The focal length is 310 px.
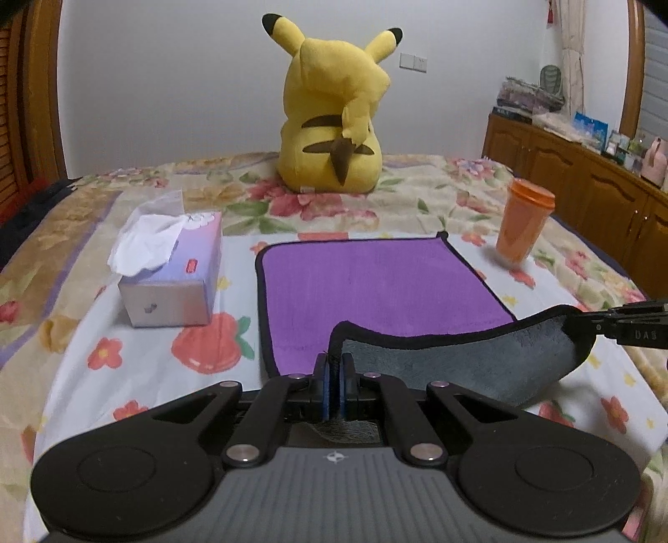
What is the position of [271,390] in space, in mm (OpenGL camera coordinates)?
(-21, -32, -93)

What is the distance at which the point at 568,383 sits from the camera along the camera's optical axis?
0.260m

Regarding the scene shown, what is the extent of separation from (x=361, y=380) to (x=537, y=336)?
0.202m

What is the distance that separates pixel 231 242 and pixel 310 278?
0.145 meters

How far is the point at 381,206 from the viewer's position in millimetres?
616

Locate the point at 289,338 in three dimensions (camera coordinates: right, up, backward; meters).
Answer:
(-0.045, -0.045, -0.283)

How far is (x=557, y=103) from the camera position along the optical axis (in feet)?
4.146

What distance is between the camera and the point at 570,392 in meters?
0.250

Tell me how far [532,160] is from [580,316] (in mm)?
1598

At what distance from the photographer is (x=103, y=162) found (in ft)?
4.067

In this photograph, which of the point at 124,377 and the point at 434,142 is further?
the point at 434,142

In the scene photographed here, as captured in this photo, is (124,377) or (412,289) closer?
(124,377)

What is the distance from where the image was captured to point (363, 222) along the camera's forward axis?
55.7 cm

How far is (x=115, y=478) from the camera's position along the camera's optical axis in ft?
0.133

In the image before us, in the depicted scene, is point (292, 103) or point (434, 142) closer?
point (292, 103)

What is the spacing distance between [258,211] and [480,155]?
182.3 cm

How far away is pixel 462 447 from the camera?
0.065 meters

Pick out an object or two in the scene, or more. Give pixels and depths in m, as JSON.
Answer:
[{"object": "yellow plush toy", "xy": [334, 121], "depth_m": 0.572}, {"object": "orange lidded cup", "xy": [524, 226], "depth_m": 0.400}, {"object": "purple towel", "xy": [376, 284], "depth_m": 0.366}, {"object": "tissue box", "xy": [170, 276], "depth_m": 0.253}]
